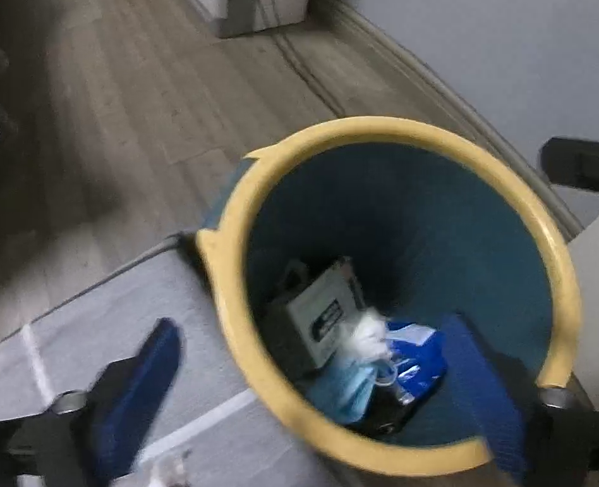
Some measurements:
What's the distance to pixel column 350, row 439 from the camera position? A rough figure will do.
18 cm.
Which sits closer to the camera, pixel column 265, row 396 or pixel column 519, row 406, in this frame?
Pixel column 519, row 406.
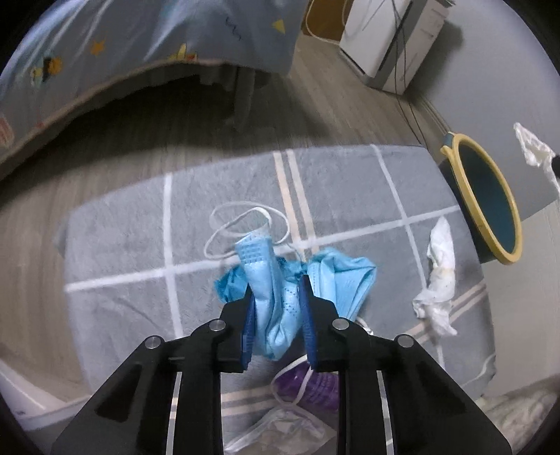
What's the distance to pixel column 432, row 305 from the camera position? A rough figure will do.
18 cm.
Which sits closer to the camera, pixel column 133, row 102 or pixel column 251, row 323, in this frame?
Pixel column 251, row 323.
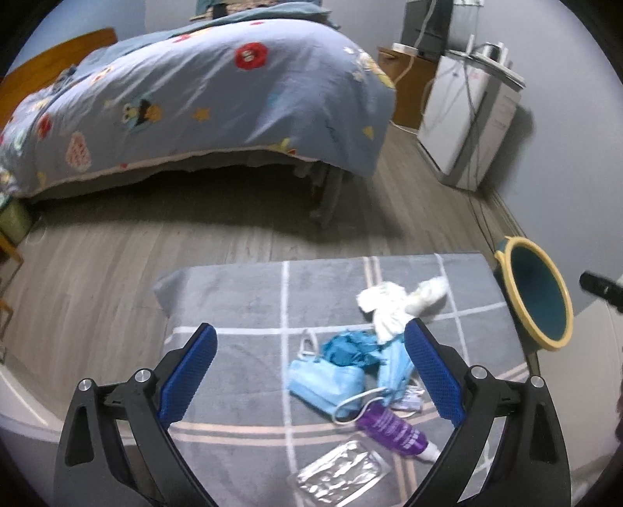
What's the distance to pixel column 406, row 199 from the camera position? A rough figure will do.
83 cm.
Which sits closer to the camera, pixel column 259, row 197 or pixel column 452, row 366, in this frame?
Pixel column 452, row 366.
